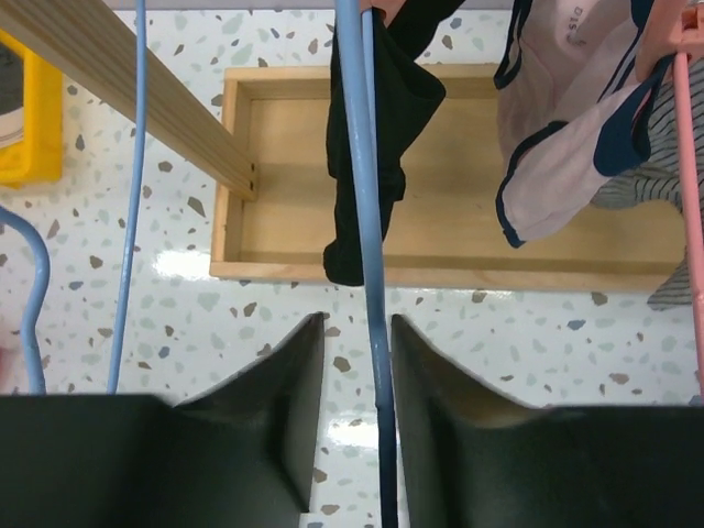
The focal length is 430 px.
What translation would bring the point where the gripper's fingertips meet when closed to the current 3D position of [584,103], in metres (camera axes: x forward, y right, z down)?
(0.067, 0.114, -0.102)

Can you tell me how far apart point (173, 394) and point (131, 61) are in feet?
1.249

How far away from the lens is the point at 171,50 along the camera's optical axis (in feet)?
1.811

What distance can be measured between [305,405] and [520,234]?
0.170 m

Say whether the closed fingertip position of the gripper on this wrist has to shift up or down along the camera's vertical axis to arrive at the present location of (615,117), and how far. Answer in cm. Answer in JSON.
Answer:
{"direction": "up", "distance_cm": 7.0}

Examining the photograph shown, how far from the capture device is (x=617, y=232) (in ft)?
1.566

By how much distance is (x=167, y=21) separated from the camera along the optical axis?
0.556m

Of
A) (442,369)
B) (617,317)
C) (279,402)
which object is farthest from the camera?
(617,317)

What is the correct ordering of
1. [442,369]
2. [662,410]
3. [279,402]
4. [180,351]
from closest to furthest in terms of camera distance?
[662,410], [279,402], [442,369], [180,351]

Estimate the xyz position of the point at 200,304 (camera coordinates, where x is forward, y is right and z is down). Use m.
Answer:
(0.520, -0.193, 0.040)

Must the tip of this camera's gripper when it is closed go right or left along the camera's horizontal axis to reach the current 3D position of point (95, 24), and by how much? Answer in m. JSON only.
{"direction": "left", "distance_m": 0.145}

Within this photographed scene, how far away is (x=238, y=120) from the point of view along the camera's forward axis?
491 millimetres

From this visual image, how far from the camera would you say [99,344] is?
0.527m

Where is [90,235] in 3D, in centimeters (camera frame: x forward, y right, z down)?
(54.1, -34.1, -4.4)

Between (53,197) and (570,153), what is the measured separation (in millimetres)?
614

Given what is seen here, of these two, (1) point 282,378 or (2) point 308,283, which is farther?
(2) point 308,283

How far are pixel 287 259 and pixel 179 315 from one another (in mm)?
149

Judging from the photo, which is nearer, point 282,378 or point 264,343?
point 282,378

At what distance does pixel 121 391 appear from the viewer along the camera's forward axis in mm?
520

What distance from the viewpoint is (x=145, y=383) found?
518 millimetres

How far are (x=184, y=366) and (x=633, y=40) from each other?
51.3 cm

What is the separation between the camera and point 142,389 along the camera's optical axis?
517mm

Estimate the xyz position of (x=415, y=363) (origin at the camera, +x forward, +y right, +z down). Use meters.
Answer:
(0.102, 0.013, 0.022)

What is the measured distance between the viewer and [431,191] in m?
0.501

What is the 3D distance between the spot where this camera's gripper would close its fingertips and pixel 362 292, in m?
0.353

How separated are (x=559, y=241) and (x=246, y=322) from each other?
0.371m

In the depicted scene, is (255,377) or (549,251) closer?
(255,377)
